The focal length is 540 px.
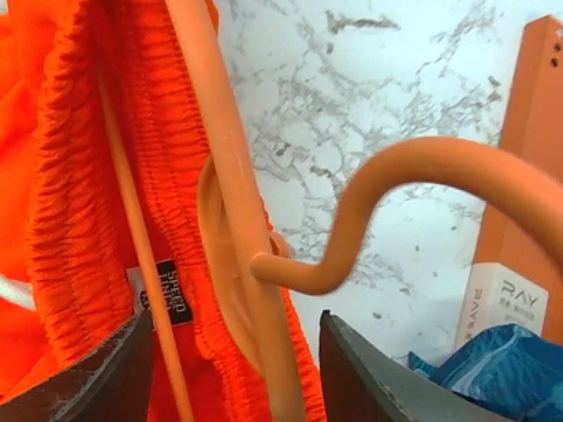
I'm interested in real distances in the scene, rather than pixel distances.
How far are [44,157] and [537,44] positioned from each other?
16.69 inches

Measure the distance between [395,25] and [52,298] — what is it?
33.9 cm

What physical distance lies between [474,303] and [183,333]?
24.8 centimetres

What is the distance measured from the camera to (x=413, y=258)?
385 mm

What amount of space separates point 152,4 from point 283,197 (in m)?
0.19

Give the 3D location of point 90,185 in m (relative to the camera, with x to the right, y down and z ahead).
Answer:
(-0.068, -0.009, 0.188)

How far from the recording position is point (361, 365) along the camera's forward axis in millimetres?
105

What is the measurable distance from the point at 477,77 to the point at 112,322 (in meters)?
0.36

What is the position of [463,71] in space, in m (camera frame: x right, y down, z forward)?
(0.143, -0.109, 0.441)

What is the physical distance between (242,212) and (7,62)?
20.0 centimetres

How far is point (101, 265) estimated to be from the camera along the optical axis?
0.19m

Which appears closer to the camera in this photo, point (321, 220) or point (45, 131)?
point (45, 131)

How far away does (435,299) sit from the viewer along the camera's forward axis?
386 mm

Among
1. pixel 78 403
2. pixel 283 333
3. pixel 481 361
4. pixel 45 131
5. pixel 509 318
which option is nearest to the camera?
pixel 78 403

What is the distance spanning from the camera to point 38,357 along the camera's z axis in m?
0.24

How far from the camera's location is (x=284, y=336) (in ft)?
0.47

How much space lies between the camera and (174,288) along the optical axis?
0.22m

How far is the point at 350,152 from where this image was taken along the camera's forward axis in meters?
0.38

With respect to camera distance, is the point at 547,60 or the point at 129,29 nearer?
the point at 129,29

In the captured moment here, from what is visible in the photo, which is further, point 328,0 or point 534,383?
point 328,0

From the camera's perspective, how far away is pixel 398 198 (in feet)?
1.28

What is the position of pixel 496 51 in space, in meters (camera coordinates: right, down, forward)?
(0.175, -0.130, 0.460)

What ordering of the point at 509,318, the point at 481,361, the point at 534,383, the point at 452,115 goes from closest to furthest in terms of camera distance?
the point at 534,383
the point at 481,361
the point at 509,318
the point at 452,115
